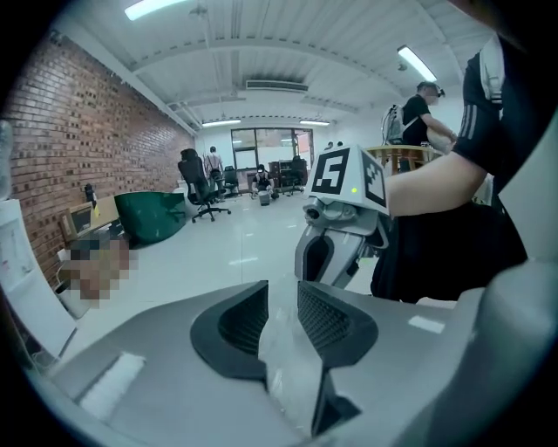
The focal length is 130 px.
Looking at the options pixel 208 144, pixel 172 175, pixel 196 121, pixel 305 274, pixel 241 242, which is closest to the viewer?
pixel 305 274

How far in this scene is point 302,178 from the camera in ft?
13.12

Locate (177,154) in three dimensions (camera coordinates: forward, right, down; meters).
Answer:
(2.651, -2.642, -1.680)

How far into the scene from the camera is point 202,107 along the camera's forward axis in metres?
2.55

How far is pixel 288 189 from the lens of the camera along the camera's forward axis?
4078 mm

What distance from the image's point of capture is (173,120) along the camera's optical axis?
2.28 m

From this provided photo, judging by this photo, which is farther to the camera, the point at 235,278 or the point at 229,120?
the point at 229,120

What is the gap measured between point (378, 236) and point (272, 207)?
236.5 centimetres

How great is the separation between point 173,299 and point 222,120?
191.22 inches

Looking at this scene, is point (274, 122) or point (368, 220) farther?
point (274, 122)

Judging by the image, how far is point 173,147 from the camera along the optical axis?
2.47 metres

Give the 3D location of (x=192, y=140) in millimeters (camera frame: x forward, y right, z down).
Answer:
(3539, -2975, -2680)

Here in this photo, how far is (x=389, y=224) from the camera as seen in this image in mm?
140

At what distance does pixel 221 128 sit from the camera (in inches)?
148.81

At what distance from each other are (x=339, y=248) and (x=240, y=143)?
5003 millimetres

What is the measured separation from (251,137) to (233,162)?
110.0cm

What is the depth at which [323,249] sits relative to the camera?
0.18 metres
